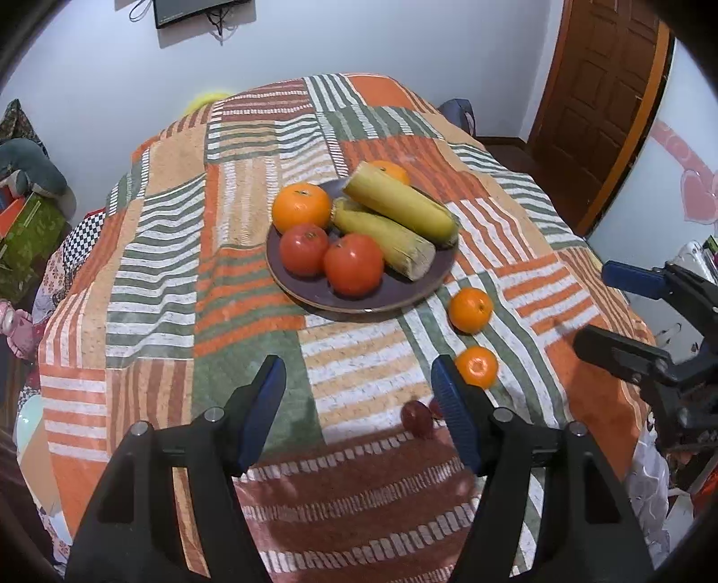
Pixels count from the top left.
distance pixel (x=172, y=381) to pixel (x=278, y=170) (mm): 318
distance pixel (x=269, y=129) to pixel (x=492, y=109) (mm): 1741
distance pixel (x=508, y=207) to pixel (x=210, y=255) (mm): 371
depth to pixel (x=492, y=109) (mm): 1424
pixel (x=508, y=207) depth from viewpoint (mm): 316
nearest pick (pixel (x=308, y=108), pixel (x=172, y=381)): pixel (x=172, y=381)
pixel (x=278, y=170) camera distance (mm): 373
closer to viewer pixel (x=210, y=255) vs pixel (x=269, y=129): pixel (x=210, y=255)
